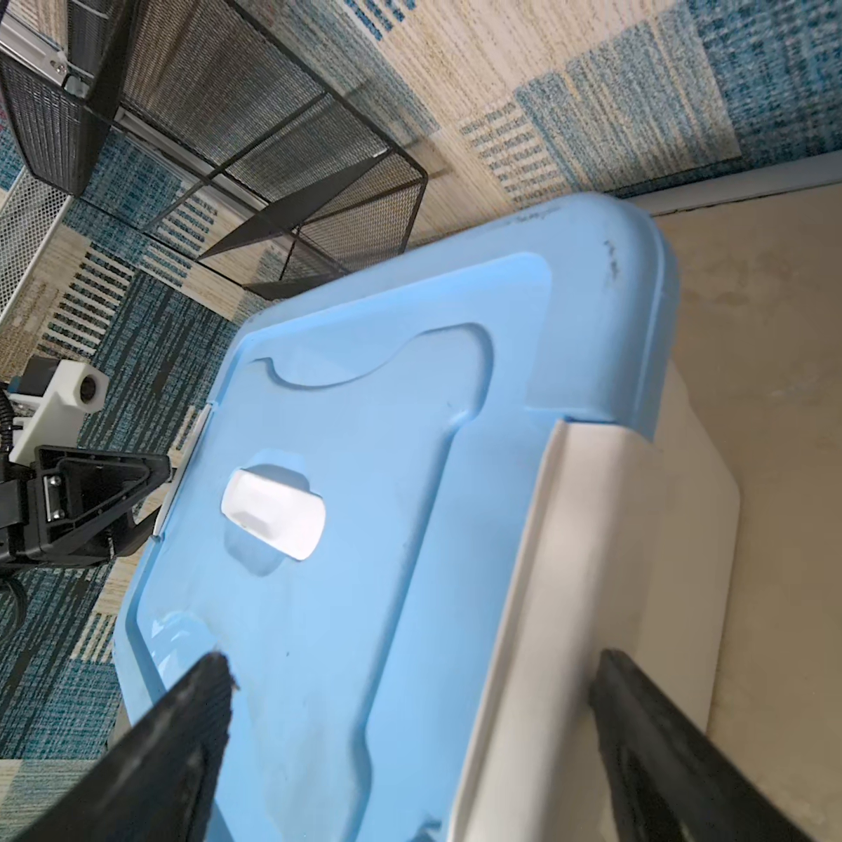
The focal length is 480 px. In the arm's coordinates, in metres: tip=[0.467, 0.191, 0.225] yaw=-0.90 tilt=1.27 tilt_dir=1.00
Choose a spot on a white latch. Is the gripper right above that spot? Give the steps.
White latch: at (586, 545)
Spot straight below the gripper: (487, 701)
Error right in the image ≈ 0.034 m
Error up in the image ≈ 0.024 m
Image right, in the arm's axes = (cos(yaw), sin(yaw)) = (cos(-0.90), sin(-0.90)) = (0.622, -0.783)
Image up, in the arm's axes = (-sin(yaw), cos(yaw)) = (0.783, 0.622)
Move = error right * image right + error up * image up = 0.034 * (0.622, -0.783) + 0.024 * (0.783, 0.622) = (0.040, -0.012) m
New position = tip + move = (0.467, 0.191) + (0.040, -0.012) = (0.507, 0.179) m
Length of the move = sqrt(0.040^2 + (-0.012)^2) = 0.042 m
Lined up (within 0.02 m)? 0.042 >= 0.02, so no
